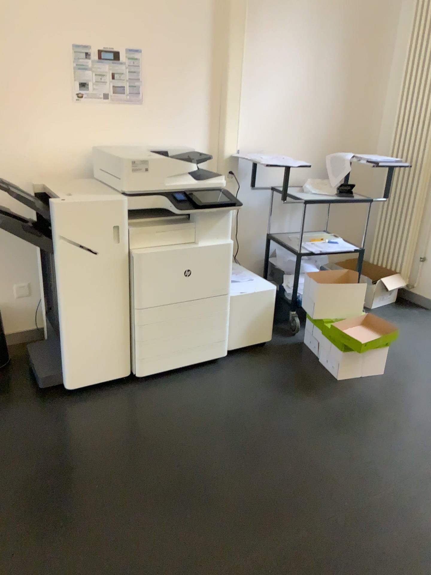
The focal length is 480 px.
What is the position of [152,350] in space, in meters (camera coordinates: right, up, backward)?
(-0.33, -0.37, -2.58)

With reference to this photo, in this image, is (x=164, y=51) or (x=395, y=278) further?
(x=395, y=278)

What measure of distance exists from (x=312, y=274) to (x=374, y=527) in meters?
1.63

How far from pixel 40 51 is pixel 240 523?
2.46m

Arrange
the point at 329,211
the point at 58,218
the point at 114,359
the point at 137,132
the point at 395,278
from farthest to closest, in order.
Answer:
the point at 329,211 > the point at 395,278 > the point at 137,132 > the point at 114,359 > the point at 58,218

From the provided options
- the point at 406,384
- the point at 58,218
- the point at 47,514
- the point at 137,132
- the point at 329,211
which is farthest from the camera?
the point at 329,211

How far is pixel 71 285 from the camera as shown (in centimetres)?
227

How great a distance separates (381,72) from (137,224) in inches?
98.7

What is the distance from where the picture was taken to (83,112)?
2.73 m

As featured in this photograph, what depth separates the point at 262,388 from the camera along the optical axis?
2646 millimetres

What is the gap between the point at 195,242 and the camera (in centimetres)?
253

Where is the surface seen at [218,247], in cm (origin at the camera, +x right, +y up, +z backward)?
(2, 18, -259)

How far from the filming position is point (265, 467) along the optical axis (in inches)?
81.2

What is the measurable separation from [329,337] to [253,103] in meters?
1.66

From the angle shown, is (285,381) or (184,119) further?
(184,119)

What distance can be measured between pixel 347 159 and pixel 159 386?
6.82 ft

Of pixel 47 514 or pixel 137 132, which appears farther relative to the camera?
pixel 137 132

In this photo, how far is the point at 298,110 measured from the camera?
348 cm

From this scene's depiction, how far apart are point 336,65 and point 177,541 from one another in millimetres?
3284

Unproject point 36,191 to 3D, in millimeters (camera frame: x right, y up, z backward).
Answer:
(-907, 458, -2432)

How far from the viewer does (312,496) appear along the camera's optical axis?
1.92m

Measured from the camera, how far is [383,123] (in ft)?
12.3

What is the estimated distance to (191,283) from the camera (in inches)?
101
